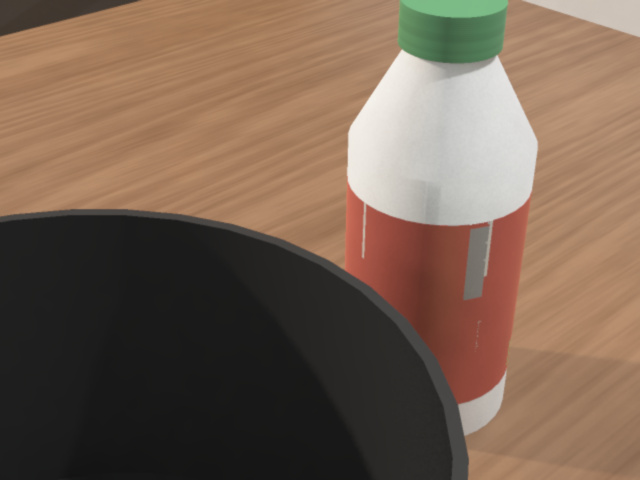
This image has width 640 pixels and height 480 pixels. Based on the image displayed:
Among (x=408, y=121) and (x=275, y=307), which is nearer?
(x=275, y=307)

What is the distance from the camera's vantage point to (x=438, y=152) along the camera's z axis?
27.6 centimetres

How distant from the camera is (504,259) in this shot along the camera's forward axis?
298mm

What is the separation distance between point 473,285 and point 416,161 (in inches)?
1.75

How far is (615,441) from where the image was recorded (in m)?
0.33

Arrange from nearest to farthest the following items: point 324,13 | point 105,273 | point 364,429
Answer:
point 364,429
point 105,273
point 324,13

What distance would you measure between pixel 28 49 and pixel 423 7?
408 millimetres

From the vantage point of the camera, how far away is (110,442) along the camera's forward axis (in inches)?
11.79

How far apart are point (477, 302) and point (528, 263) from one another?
0.410 feet

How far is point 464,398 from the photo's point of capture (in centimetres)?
32.1

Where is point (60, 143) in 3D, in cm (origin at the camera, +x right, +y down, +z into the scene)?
(-13.3, -4.9, 50.9)

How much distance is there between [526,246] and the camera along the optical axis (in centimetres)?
43.0

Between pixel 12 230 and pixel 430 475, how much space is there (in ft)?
0.41

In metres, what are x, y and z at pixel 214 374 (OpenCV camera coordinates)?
(-0.030, 0.038, 0.280)

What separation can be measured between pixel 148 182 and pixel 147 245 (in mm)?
217

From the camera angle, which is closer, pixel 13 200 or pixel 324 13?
pixel 13 200

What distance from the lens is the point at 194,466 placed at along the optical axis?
0.990 ft

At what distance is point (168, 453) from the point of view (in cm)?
30.1

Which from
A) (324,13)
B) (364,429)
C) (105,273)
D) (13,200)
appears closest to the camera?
(364,429)

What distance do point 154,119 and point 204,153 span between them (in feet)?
0.16

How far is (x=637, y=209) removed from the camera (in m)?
0.46

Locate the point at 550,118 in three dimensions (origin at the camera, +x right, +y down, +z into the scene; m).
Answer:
(0.125, -0.066, 0.539)
